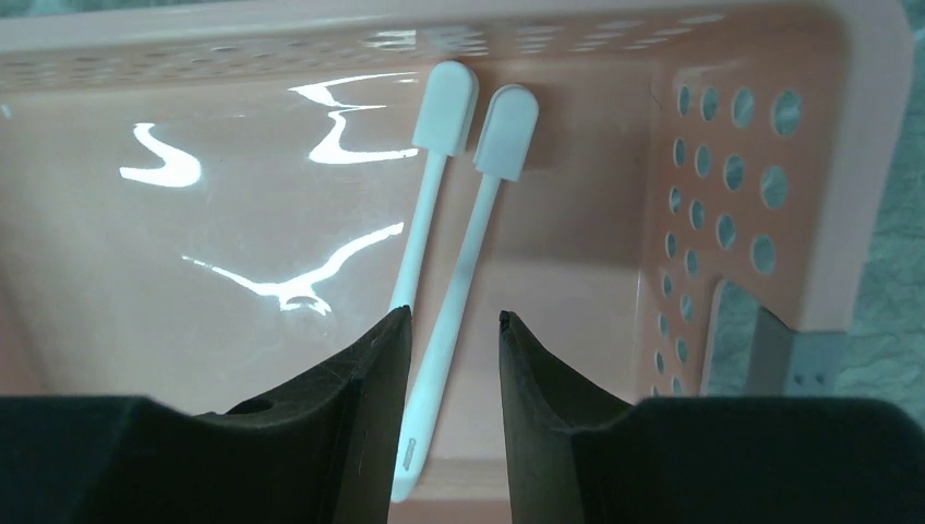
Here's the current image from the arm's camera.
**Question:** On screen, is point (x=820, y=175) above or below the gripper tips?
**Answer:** Above.

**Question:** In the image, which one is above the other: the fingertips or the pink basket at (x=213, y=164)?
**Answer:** The pink basket at (x=213, y=164).

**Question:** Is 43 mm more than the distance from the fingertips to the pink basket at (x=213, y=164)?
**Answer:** Nope.

